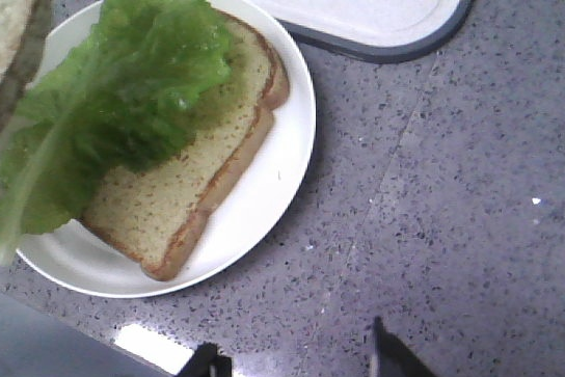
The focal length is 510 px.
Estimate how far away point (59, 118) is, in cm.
26.4
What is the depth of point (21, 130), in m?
0.269
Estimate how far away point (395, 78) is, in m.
0.280
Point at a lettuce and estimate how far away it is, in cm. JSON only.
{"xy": [114, 106], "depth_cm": 25.7}
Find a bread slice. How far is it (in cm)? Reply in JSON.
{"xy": [151, 215], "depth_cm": 25.8}
